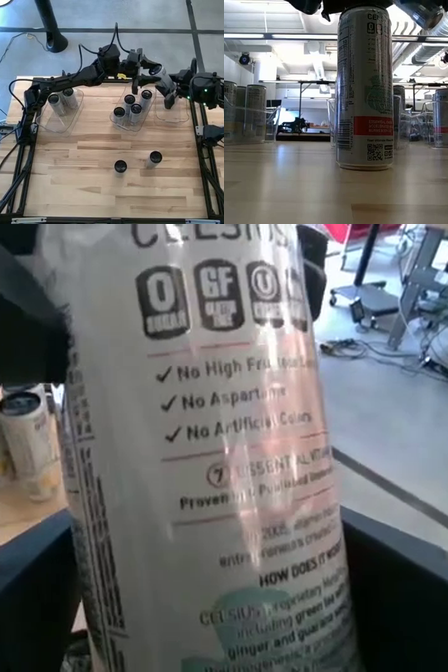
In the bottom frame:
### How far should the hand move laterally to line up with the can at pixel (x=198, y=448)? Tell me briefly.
Just about 5mm left.

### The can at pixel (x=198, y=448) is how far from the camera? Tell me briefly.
The camera is 65mm from the can at pixel (x=198, y=448).

